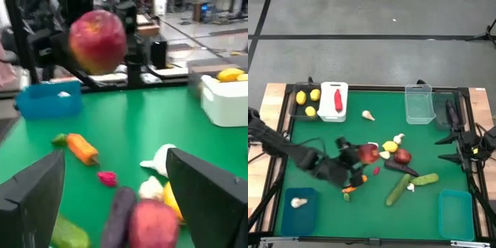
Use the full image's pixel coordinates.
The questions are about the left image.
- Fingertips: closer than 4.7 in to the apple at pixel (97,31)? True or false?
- False
